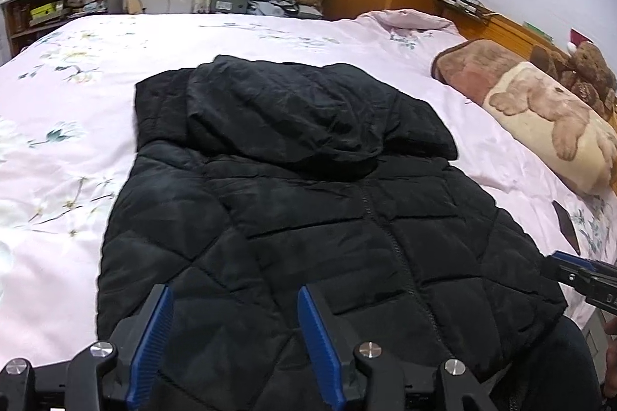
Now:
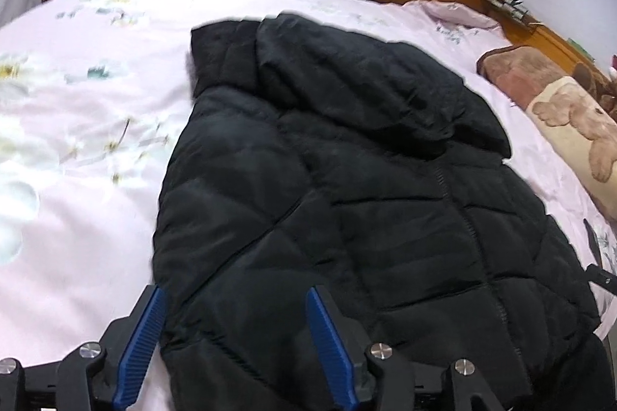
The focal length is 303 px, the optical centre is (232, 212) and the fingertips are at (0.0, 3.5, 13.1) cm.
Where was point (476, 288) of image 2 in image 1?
[398, 298]
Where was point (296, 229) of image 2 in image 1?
[211, 264]
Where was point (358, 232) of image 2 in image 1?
[273, 260]
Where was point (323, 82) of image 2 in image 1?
[247, 124]
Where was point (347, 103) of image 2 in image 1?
[268, 141]
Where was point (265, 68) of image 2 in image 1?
[192, 120]
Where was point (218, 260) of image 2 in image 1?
[142, 295]
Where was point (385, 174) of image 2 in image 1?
[303, 203]
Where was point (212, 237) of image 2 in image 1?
[139, 277]
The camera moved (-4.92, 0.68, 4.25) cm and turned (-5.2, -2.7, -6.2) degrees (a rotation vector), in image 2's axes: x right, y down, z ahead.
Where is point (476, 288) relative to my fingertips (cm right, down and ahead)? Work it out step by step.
Same point in image 1: (398, 298)
Lens distortion: too large to triangulate
Depth: about 17.7 cm
Right of the camera: about 19.5 cm
Down from the camera: about 6.1 cm
Offset = (right, down, depth) - fingertips = (19.5, 6.1, 17.7) - (0.0, 3.5, 13.1) = (19.5, 2.6, 4.6) cm
Between the fingers? no
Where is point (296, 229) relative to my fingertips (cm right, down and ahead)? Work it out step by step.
Same point in image 1: (211, 264)
Lens distortion: small
Corrected for the turn = (211, 264) rotated by (5.2, 2.7, 6.2) degrees = (222, 234)
Shift in x = 222 - 296 = -74 px
Pixels from centre = 222 - 232 = -10 px
Depth = (focal length * move right - pixels from centre * move ahead) / shift = (303 * (-4.92) - (-10) * 4.25) / (-74) = (-1490.76 - (-42.5)) / (-74) = -1448.26 / (-74) = 19.6 cm
Right of the camera = (x - centre x) * depth / focal length = (296 - 232) * 19.6 / 303 = 4.1 cm
Down from the camera = (y - centre y) * depth / focal length = (229 - 212) * 19.6 / 303 = 1.1 cm
Offset = (right, down, depth) - fingertips = (4.1, 1.1, 19.6) - (0.0, 3.5, 13.1) = (4.1, -2.4, 6.5) cm
Between the fingers? no
